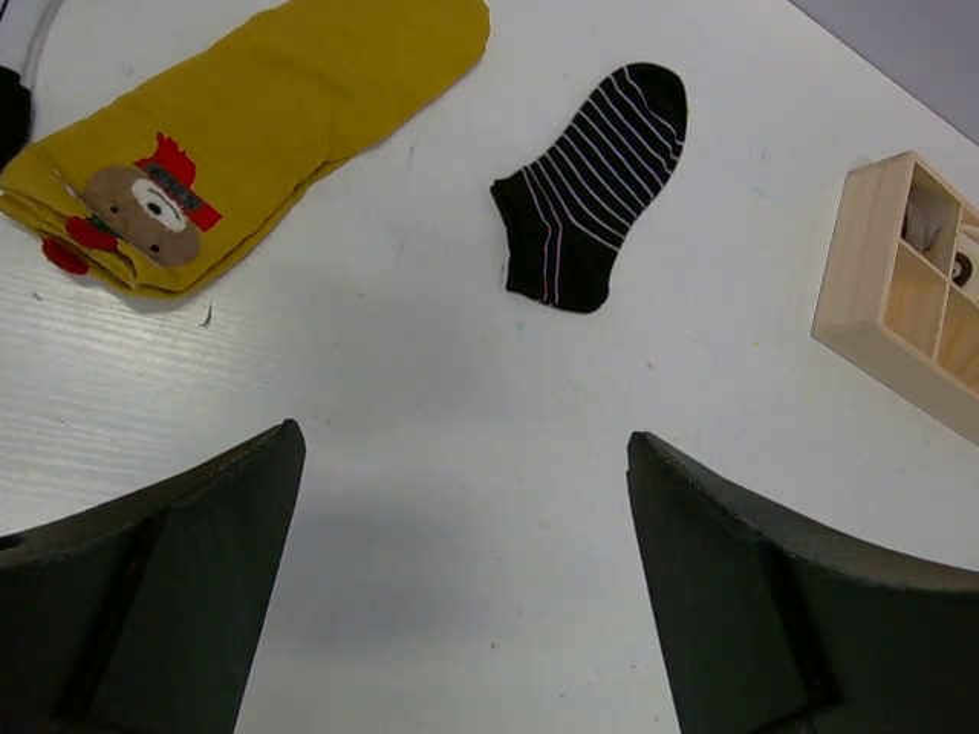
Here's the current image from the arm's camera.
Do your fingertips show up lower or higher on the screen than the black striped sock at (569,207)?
lower
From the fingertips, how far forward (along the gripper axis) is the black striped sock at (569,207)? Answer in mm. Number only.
246
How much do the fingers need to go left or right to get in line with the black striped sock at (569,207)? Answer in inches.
right 2.2
